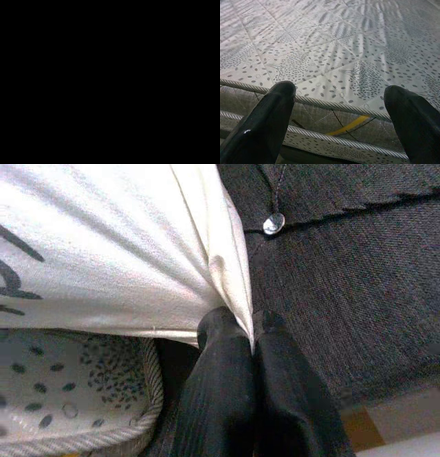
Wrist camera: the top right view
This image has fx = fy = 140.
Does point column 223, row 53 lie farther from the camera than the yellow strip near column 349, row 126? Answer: Yep
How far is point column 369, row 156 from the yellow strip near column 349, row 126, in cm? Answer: 10.5 centimetres
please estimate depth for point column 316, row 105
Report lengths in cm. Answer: 23.5 centimetres
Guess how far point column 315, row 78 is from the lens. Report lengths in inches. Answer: 10.6 inches
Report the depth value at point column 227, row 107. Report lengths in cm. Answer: 26.6 centimetres
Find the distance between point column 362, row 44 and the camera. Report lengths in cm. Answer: 36.0 centimetres
